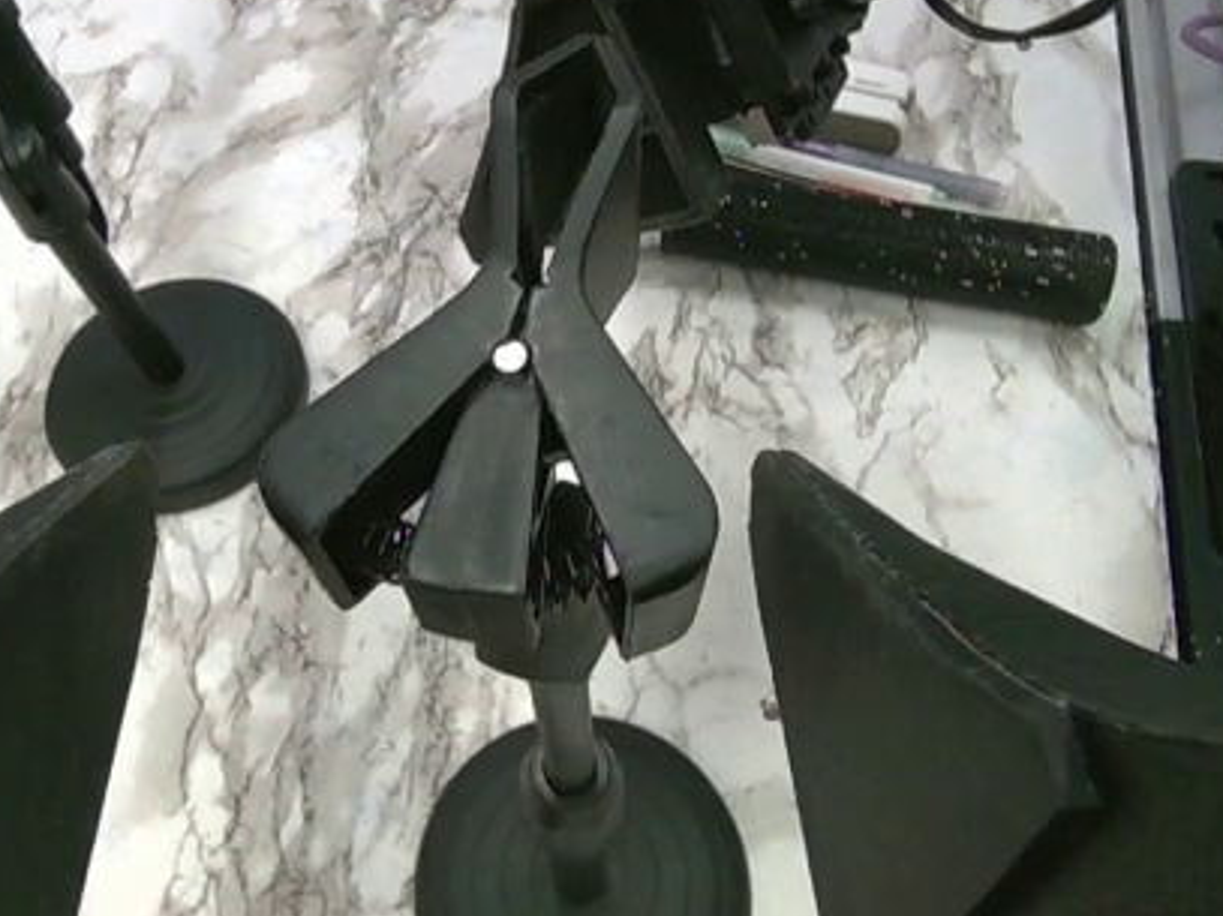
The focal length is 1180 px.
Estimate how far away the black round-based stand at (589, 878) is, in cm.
38.6
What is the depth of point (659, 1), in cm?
25.8
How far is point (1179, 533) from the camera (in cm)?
44.5
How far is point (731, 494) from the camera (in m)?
0.47
